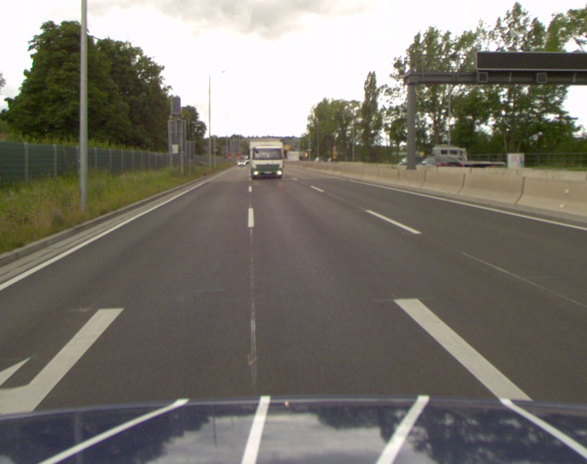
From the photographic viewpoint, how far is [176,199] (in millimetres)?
19683

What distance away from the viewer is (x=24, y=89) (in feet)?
118

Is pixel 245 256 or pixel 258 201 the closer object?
pixel 245 256

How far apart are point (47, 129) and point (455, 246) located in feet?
115

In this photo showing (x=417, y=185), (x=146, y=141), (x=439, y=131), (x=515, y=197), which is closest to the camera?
(x=515, y=197)

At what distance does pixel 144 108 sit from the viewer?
4676 cm

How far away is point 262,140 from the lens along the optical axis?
35.5 metres

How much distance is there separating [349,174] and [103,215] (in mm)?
23919

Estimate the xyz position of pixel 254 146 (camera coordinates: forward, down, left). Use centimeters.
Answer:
(3558, -667, 316)

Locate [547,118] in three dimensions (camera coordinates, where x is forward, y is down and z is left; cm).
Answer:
(5079, -1240, -2714)

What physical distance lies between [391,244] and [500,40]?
52.1 metres

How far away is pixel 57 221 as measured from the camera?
988 centimetres

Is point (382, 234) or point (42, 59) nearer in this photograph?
point (382, 234)

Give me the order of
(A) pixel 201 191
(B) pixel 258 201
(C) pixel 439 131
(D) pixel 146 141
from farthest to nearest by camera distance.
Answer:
(C) pixel 439 131
(D) pixel 146 141
(A) pixel 201 191
(B) pixel 258 201

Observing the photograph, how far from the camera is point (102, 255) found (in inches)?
333

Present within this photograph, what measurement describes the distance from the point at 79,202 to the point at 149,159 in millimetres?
23940

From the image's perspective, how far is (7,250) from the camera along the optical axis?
26.0ft

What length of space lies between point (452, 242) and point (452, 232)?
1213 mm

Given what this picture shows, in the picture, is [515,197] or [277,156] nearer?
[515,197]

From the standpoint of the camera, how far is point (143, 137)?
4485 cm

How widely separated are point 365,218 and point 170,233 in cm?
524

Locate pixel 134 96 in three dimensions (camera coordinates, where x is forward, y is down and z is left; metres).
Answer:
(43.66, -13.26, 15.74)

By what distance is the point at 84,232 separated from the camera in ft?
34.4
